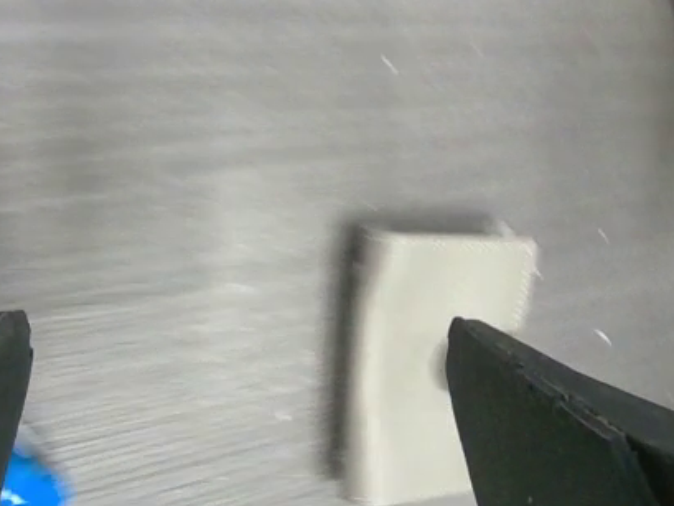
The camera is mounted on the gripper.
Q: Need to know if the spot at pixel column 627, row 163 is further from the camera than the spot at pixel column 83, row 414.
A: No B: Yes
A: B
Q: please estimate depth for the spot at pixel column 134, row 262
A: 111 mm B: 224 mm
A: B
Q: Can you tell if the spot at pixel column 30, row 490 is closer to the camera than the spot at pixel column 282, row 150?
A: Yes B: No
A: A
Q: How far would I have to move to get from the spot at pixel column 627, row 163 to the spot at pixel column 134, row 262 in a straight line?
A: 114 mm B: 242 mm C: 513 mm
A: B
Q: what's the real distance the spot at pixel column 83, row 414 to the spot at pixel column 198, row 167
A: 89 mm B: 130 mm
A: A
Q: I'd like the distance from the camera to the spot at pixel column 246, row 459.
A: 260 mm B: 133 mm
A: A
